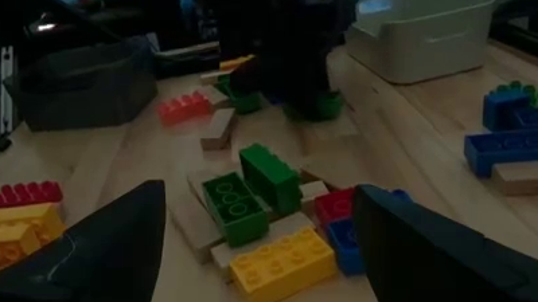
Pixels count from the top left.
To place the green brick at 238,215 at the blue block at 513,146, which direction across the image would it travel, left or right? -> Right
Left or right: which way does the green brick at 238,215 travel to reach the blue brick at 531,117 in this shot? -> Right
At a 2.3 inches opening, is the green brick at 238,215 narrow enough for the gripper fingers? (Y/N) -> Y
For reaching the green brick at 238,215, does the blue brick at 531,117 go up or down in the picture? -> Down
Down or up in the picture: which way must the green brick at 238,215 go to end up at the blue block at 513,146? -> Up
